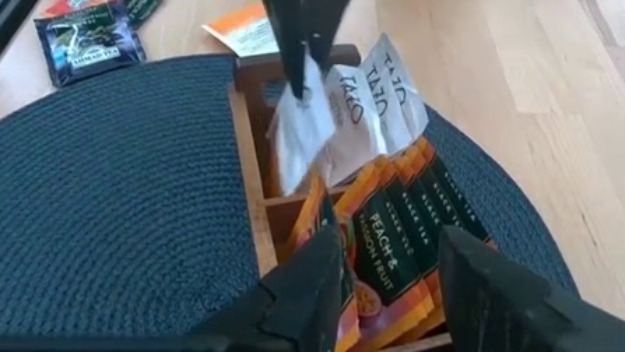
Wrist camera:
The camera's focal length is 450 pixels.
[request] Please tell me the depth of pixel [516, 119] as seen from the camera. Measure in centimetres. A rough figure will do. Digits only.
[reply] 31
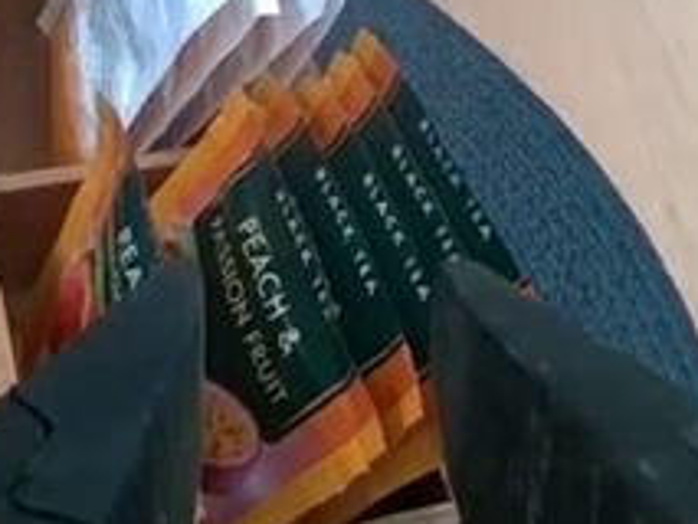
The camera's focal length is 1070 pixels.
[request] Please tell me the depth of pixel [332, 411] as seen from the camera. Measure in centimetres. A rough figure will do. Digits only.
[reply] 17
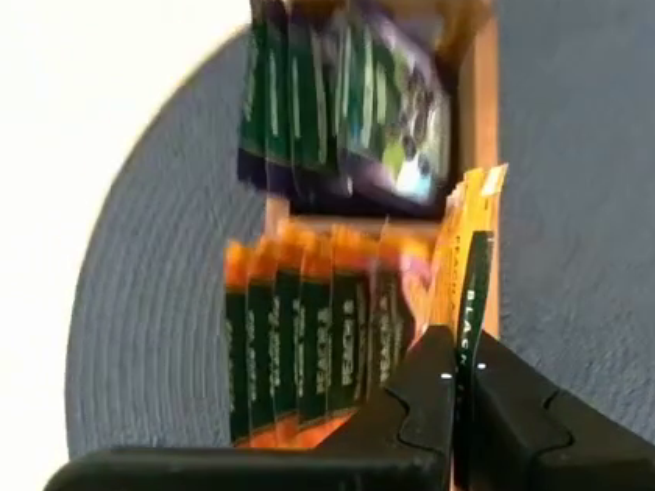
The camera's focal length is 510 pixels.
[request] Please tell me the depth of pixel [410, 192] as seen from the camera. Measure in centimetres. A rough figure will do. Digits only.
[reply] 17
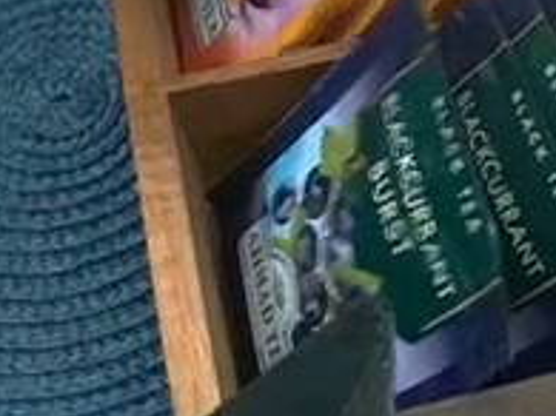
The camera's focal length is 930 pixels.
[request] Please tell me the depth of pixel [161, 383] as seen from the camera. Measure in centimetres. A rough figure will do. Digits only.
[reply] 21
